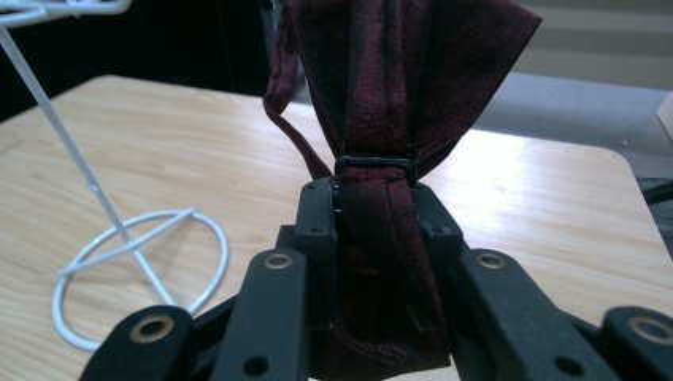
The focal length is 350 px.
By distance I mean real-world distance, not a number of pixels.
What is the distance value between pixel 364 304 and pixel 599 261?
28.6 cm

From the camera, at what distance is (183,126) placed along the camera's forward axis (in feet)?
1.53

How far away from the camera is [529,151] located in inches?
15.32

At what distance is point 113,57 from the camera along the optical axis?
48.46 inches

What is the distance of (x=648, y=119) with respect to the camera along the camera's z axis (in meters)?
1.34

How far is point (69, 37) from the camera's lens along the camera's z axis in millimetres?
1078

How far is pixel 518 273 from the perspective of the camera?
2.62 inches

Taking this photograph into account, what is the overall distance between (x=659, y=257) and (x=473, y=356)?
1.047 ft

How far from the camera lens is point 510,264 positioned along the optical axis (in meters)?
0.07

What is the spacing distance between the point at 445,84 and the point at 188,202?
1.055 ft

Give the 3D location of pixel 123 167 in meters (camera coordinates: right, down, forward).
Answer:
(-0.248, -0.028, 0.400)

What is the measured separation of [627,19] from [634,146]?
510 millimetres

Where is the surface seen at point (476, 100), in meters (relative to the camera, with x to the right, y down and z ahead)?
(0.034, -0.022, 0.083)

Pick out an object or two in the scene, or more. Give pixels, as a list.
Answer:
- bow tie (386, 159)

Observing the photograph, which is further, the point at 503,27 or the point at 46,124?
the point at 46,124

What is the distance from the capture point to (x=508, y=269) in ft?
0.22

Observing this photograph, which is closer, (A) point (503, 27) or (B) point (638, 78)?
(A) point (503, 27)

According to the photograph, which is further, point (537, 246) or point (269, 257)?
point (537, 246)
